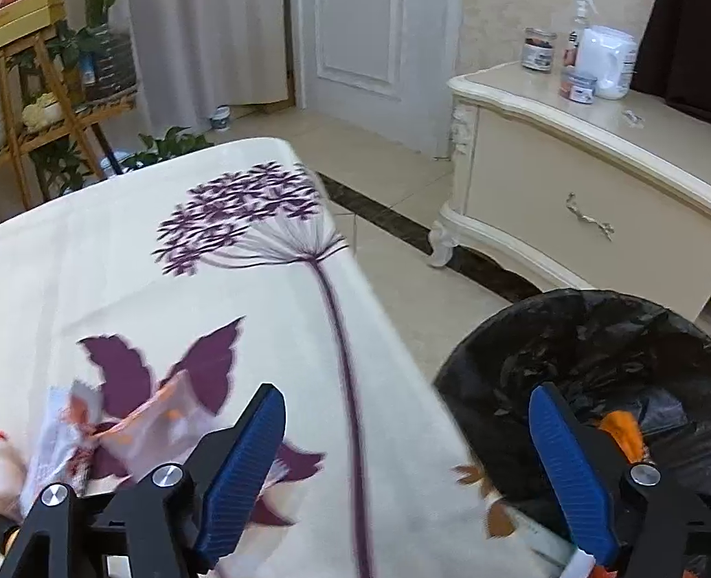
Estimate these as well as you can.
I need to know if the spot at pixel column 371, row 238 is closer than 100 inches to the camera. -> yes
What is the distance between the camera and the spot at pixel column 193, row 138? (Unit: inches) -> I'd estimate 47.0 inches.
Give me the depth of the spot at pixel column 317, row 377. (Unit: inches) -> It's about 7.0 inches away.
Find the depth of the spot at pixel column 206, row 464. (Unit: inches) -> 3.1 inches.
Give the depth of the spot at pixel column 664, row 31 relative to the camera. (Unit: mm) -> Roughly 705 millimeters.
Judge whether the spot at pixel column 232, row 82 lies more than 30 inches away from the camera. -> yes
